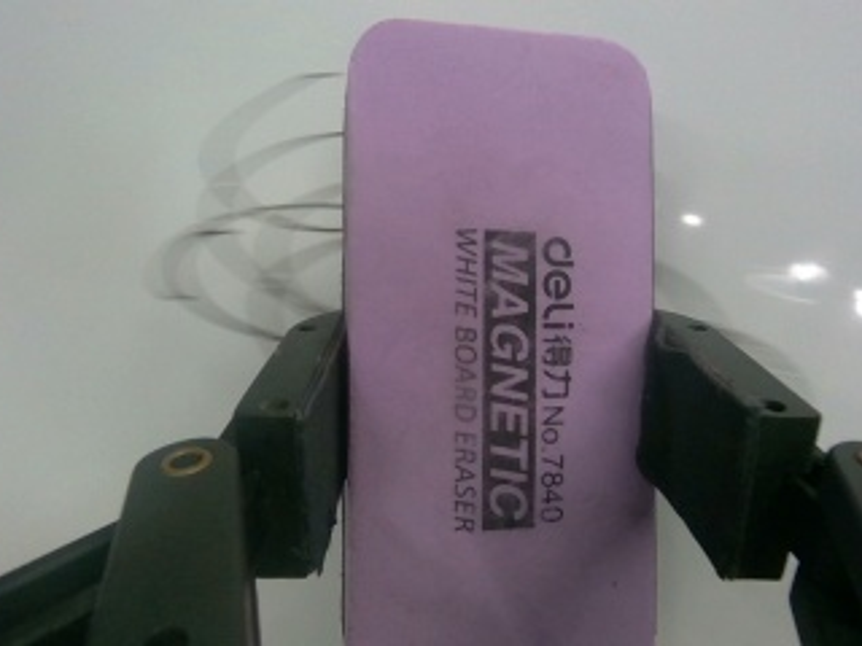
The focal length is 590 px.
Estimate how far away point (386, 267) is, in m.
0.087
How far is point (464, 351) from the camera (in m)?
0.088
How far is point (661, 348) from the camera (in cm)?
8.6
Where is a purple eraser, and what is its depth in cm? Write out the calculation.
Location: (502, 240)
Opposite edges: (348, 333), (647, 333)
Apparent size = 647 − 348 = 299 px
Real size ≈ 4.7 cm
Distance from the camera = focal length × real size / apparent size = 590 × 4.7 / 299 = 9.3 cm
